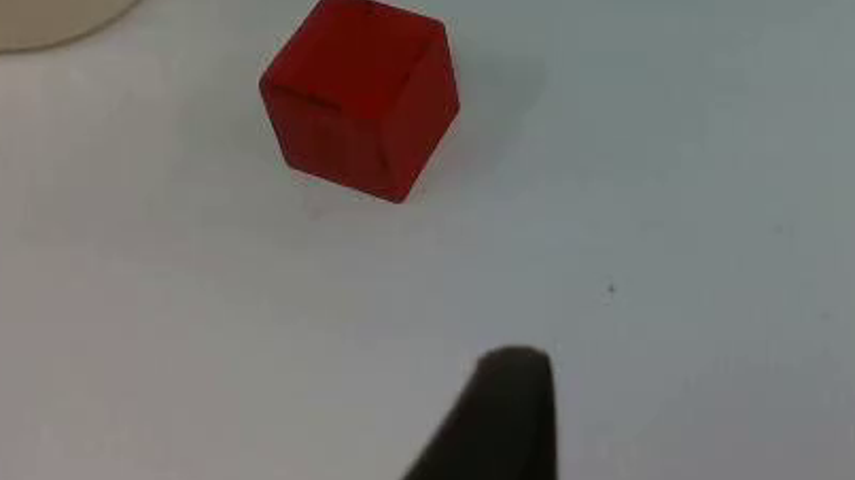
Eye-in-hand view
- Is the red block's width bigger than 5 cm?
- Yes.
